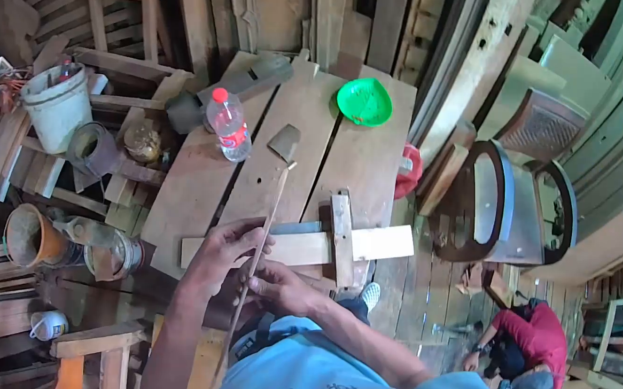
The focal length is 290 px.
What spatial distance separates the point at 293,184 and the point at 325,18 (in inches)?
23.77

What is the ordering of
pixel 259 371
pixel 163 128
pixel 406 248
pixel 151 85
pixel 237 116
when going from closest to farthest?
pixel 259 371, pixel 237 116, pixel 406 248, pixel 163 128, pixel 151 85

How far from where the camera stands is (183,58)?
3.906 feet

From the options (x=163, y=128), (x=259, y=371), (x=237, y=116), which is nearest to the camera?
(x=259, y=371)

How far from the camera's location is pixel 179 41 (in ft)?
3.787

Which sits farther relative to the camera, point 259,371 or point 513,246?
point 513,246

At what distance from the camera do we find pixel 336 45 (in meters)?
1.016

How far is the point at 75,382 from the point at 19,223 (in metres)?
0.833

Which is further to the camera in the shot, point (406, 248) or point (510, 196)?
point (510, 196)

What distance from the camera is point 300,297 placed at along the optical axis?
0.400 m

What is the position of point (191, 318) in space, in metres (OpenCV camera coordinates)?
(-0.159, 0.171, 0.344)

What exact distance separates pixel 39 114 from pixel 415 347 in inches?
76.84

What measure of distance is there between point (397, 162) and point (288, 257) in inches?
17.76

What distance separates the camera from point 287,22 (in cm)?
96.3

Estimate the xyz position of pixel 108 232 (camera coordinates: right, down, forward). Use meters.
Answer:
(-0.903, 0.174, 1.056)

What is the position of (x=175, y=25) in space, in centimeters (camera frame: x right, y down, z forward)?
(-61.3, -80.6, 108.1)

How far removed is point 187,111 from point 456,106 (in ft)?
3.412

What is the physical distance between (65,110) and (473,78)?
1479mm

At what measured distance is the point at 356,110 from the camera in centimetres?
91.1

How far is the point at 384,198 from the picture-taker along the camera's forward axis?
84.8 cm

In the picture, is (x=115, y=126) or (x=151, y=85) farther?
(x=151, y=85)

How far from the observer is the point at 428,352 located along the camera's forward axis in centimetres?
128.3

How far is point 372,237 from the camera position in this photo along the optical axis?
784mm
